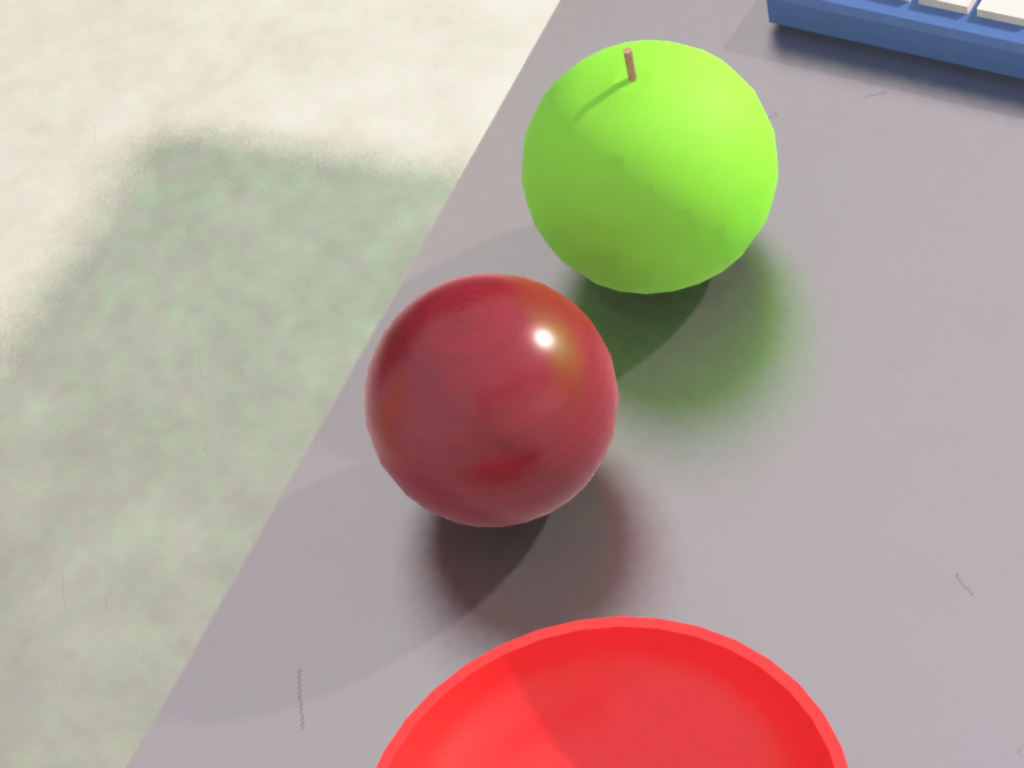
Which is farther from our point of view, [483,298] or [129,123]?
[129,123]

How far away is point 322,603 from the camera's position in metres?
0.626

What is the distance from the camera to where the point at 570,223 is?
64.5 centimetres

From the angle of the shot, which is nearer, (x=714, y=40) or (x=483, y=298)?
(x=483, y=298)

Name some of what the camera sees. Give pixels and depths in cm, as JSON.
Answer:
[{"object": "ball", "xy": [491, 400], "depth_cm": 58.5}]

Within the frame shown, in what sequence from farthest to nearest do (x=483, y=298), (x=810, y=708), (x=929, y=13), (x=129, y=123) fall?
1. (x=129, y=123)
2. (x=929, y=13)
3. (x=483, y=298)
4. (x=810, y=708)

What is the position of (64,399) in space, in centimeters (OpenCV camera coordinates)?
(-31.3, 1.1, 164.5)

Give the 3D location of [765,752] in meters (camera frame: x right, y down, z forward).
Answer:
(0.060, 0.087, 0.557)

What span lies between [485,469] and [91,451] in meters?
1.056

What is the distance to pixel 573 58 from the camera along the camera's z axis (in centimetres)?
75.5

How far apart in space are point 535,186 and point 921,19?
146 mm

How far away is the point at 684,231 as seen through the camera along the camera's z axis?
0.638 m

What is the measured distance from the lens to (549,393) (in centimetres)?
58.9

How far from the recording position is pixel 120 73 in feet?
6.155

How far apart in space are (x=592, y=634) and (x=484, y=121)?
121.7cm

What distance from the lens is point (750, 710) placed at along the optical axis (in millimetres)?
561

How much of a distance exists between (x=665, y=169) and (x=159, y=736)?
20.0cm

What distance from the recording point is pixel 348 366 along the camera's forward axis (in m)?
1.618
